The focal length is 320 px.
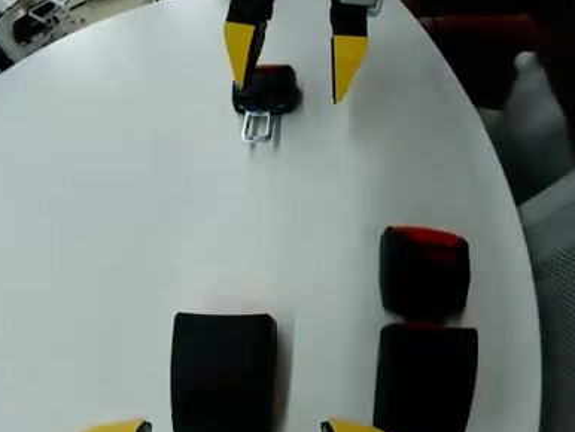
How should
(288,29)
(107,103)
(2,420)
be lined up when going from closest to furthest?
(2,420) → (107,103) → (288,29)

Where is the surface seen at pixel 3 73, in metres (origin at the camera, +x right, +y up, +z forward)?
(-0.635, 0.392, 0.469)

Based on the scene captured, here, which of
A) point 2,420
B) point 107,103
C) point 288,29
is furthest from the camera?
point 288,29

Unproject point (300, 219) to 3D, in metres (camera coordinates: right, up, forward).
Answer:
(0.008, -0.002, 0.199)

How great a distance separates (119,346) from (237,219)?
0.11m

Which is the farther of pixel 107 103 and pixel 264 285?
pixel 107 103

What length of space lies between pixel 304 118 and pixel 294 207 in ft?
0.28

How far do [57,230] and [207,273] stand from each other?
0.14 m

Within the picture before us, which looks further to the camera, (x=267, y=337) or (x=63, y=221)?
(x=63, y=221)

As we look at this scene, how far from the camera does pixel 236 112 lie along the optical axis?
25.4 centimetres

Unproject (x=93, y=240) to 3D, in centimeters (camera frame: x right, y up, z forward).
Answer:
(-14.2, -1.4, 20.1)

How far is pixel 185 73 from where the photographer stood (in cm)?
29.6

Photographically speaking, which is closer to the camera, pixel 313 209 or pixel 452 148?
pixel 313 209

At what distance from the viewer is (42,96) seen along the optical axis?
1.099ft

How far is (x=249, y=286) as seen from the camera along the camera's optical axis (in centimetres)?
17.9

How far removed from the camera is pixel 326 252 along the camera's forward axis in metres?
0.19

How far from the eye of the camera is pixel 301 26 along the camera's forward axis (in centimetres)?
33.3

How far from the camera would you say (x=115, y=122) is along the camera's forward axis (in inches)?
10.52

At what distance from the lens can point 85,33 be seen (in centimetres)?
44.5

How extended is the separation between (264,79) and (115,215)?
0.511 feet

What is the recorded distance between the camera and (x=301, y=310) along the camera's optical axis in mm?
171

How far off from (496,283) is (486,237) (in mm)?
33

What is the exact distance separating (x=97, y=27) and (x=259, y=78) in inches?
18.34
